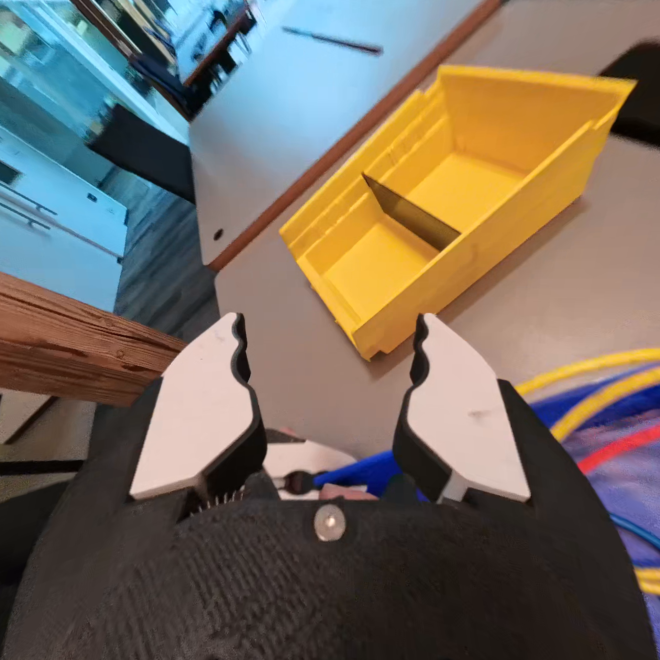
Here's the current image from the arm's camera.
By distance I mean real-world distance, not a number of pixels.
(1) how far is it pixel (365, 4) to pixel (295, 625)
Solution: approx. 117.6 cm
(2) Out of pixel (198, 126) and pixel (295, 625), which one is the farther away?
Solution: pixel (198, 126)
(3) Along the viewing direction, how far away is pixel (365, 4)?
Solution: approx. 75.4 cm
(4) What's the z-distance of pixel (597, 295) from the camera?
Solution: approx. 25.1 cm
(5) Note to self: check how much farther pixel (472, 238) is from the camera than pixel (262, 524).
Solution: approx. 18.9 cm
(6) I'd like the distance from the camera to pixel (332, 207).
Solution: approx. 38.5 cm
